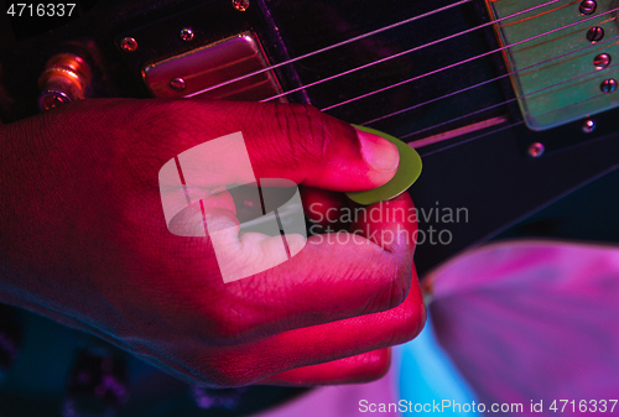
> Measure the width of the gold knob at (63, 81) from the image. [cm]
1.5 cm
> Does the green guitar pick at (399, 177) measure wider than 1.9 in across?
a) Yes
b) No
b)
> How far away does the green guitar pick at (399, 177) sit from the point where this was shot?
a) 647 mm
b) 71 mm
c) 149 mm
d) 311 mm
c)
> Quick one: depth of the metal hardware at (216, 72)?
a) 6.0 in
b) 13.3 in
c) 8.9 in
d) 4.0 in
a)
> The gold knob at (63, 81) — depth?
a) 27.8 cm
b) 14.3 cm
b)
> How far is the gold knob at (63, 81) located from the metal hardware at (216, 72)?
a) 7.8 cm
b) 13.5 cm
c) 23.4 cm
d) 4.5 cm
d)
